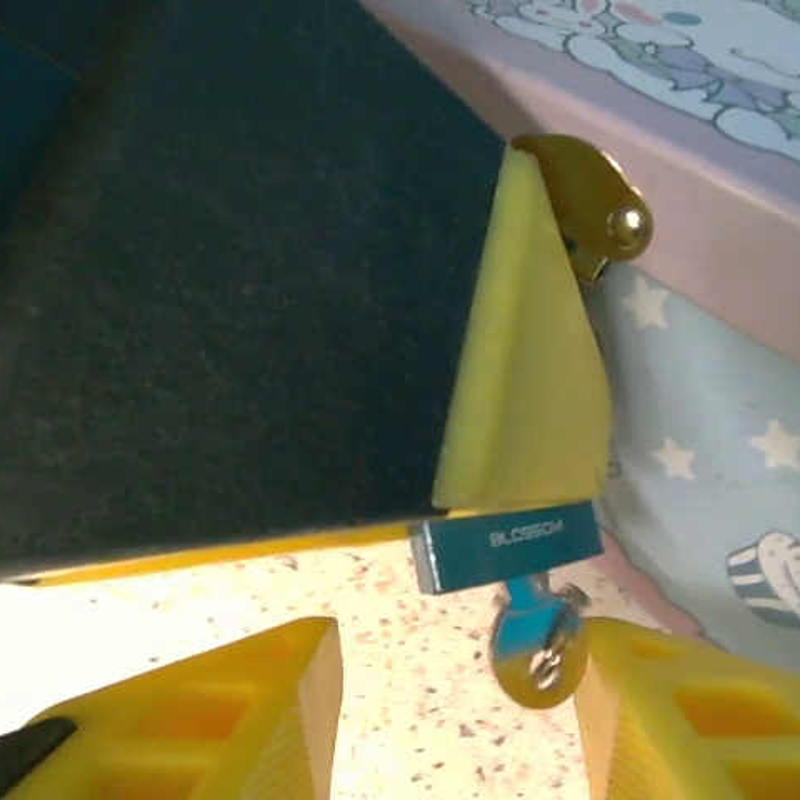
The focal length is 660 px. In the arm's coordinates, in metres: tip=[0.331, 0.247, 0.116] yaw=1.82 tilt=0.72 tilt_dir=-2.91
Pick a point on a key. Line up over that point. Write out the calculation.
Key: at (539, 640)
Spot straight below the gripper: (449, 613)
Gap right in the image ~ 0.010 m
Gap up in the image ~ 0.002 m
Image right, in the arm's axes = (cos(yaw), sin(yaw)) = (cos(1.82), sin(1.82)) = (-0.247, 0.969)
Image up, in the arm's axes = (-sin(yaw), cos(yaw)) = (-0.969, -0.247)
Move = gap right * image right + gap up * image up = 0.010 * (-0.247, 0.969) + 0.002 * (-0.969, -0.247) = (-0.004, 0.009) m
Goal = tip + move = (0.331, 0.247) + (-0.004, 0.009) = (0.327, 0.256) m
Length of the move = sqrt((-0.004)**2 + 0.009**2) = 0.010 m
Already lined up (within 0.02 m)? 0.010 < 0.02, so yes
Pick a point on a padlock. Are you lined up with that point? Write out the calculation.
Padlock: at (507, 552)
Spot straight below the gripper: (449, 613)
Gap right in the image ~ 0.005 m
Gap up in the image ~ 0.012 m
Image right, in the arm's axes = (cos(yaw), sin(yaw)) = (cos(1.82), sin(1.82)) = (-0.247, 0.969)
Image up, in the arm's axes = (-sin(yaw), cos(yaw)) = (-0.969, -0.247)
Move = gap right * image right + gap up * image up = 0.005 * (-0.247, 0.969) + 0.012 * (-0.969, -0.247) = (-0.013, 0.002) m
Goal = tip + move = (0.331, 0.247) + (-0.013, 0.002) = (0.318, 0.249) m
Length of the move = sqrt((-0.013)**2 + 0.002**2) = 0.013 m
Lined up (within 0.02 m)? 0.013 < 0.02, so yes
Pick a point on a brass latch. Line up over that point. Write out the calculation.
Brass latch: at (599, 209)
Spot straight below the gripper: (449, 613)
Gap right in the image ~ 0.015 m
Gap up in the image ~ 0.049 m
Image right, in the arm's axes = (cos(yaw), sin(yaw)) = (cos(1.82), sin(1.82)) = (-0.247, 0.969)
Image up, in the arm's axes = (-sin(yaw), cos(yaw)) = (-0.969, -0.247)
Move = gap right * image right + gap up * image up = 0.015 * (-0.247, 0.969) + 0.049 * (-0.969, -0.247) = (-0.051, 0.002) m
Goal = tip + move = (0.331, 0.247) + (-0.051, 0.002) = (0.280, 0.249) m
Length of the move = sqrt((-0.051)**2 + 0.002**2) = 0.051 m
Already lined up (within 0.02 m)? 0.051 >= 0.02, so no
